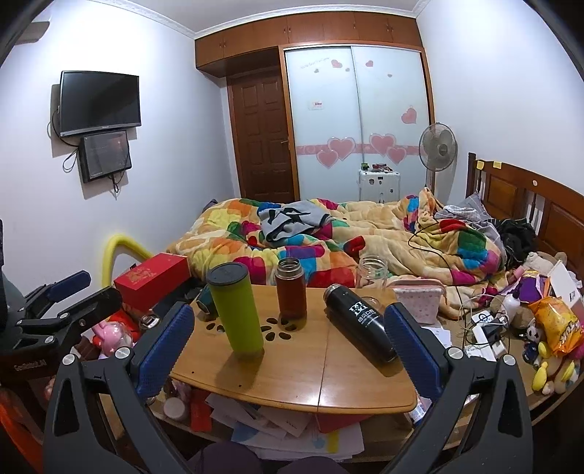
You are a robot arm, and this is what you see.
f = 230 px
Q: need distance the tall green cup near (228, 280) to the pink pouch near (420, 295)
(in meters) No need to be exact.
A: Approximately 0.56 m.
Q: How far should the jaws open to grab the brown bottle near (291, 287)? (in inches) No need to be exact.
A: Close to 2 in.
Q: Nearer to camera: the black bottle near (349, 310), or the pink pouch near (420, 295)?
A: Should be the black bottle.
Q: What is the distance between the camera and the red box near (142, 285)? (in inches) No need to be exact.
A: It's about 24 in away.
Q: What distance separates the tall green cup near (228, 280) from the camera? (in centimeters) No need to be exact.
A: It's 30 cm away.
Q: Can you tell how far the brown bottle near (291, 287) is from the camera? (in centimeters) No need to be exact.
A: Roughly 44 cm from the viewpoint.
